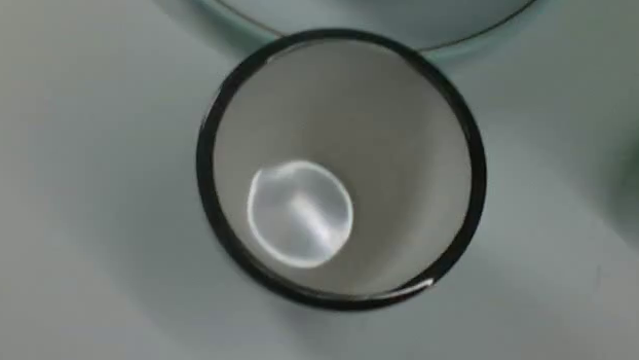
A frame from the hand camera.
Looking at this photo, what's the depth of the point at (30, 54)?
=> The camera is 0.328m from the point at (30, 54).
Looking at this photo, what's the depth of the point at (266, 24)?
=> The camera is 0.335m from the point at (266, 24).
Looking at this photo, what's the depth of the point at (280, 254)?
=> The camera is 0.320m from the point at (280, 254).
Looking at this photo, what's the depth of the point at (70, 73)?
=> The camera is 0.328m from the point at (70, 73).
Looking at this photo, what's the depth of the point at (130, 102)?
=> The camera is 0.330m from the point at (130, 102).
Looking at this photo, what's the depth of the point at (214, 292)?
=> The camera is 0.319m from the point at (214, 292).
